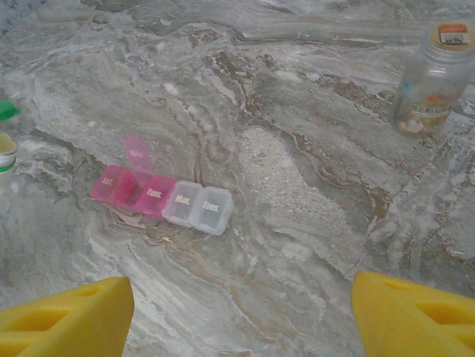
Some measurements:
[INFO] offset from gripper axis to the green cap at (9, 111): 14.4 centimetres left, 3.4 centimetres up
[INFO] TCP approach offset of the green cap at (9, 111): 11.2 centimetres
